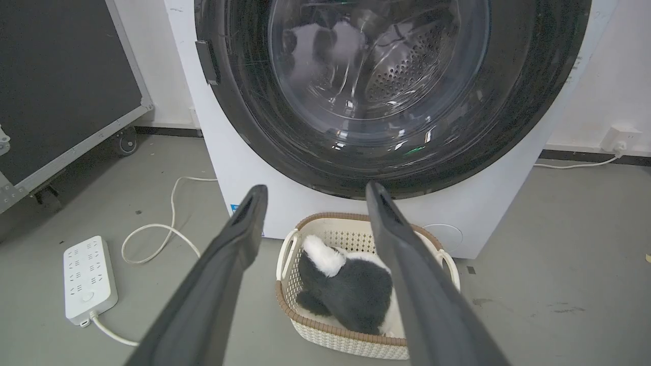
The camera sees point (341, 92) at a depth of 422 mm.
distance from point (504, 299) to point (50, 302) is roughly 1050 mm
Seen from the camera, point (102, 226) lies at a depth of 729 mm.
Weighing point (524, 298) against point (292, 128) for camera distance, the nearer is point (292, 128).
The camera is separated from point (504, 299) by 538 mm.
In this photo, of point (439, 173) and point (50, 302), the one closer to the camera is point (439, 173).
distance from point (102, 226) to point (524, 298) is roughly 1143 mm
